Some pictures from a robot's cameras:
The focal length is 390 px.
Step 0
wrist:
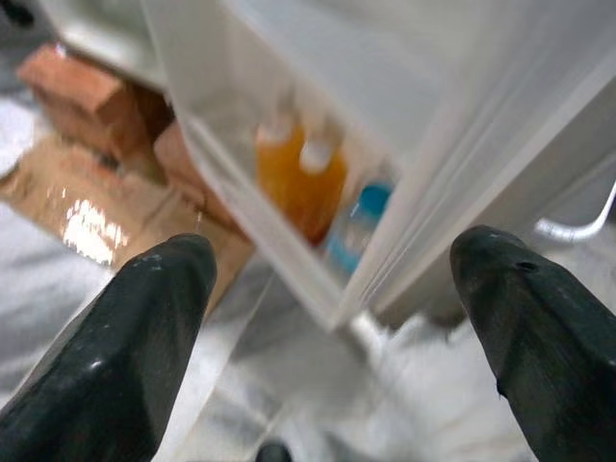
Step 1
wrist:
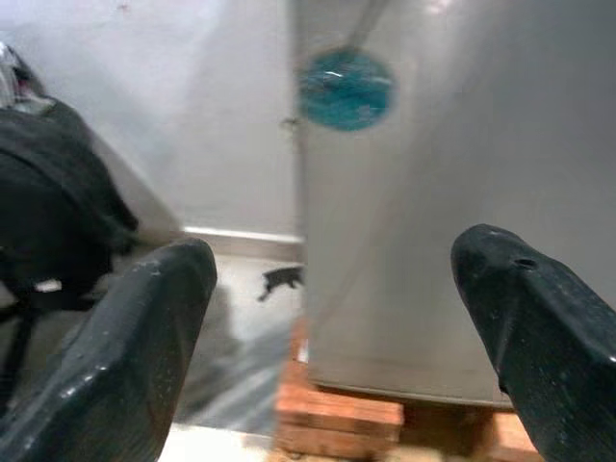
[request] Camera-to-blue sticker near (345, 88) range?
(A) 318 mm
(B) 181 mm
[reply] A
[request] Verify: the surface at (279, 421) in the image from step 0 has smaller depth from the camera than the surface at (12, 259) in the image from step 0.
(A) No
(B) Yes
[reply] B
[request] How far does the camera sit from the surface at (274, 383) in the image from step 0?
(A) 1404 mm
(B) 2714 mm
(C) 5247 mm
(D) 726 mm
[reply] D
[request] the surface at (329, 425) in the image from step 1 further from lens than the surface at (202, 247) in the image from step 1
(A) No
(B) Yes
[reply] B
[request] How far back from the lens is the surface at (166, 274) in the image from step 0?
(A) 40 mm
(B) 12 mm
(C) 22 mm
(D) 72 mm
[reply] D
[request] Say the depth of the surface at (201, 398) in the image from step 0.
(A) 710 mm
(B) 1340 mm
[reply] A
